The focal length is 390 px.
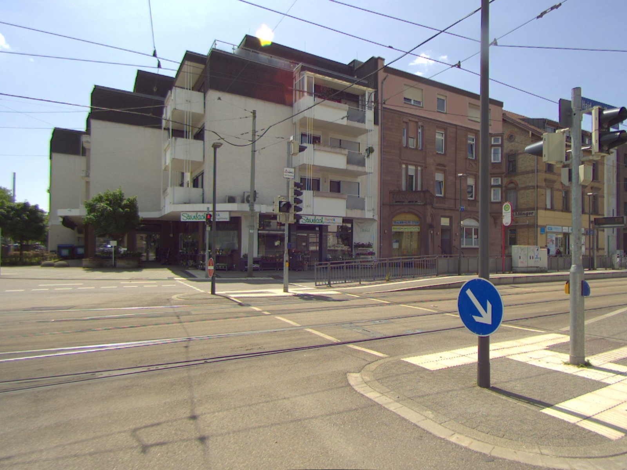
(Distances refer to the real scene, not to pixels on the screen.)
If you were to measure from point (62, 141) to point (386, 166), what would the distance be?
3241cm

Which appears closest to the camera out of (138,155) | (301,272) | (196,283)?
(196,283)

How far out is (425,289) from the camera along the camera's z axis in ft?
43.4

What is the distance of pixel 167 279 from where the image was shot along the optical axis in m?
17.1

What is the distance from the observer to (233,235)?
23.7m

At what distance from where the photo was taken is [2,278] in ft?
55.1

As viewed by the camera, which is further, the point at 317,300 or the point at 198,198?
the point at 198,198

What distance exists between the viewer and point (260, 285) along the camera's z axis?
14.0m

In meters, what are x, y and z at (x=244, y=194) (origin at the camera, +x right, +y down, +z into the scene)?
(-4.00, -2.31, 22.92)

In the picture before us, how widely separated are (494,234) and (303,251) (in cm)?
1959

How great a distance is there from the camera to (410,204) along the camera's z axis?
2835 centimetres

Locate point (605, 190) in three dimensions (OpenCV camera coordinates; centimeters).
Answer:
(3520, -517, 4467)

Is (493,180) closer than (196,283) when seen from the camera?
No

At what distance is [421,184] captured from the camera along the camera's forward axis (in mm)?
30273

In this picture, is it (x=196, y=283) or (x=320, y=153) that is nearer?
(x=196, y=283)

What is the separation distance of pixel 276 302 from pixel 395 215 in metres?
20.5

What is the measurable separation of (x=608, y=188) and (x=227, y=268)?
47.2m

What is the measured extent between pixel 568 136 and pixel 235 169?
66.2 ft

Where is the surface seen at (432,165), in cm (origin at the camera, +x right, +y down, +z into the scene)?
(963, -540, 3081)

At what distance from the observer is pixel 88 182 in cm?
3470

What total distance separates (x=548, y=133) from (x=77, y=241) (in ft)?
141

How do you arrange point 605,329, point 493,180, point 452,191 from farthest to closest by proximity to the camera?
point 493,180 > point 452,191 > point 605,329

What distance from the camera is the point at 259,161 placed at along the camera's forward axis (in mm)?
23935
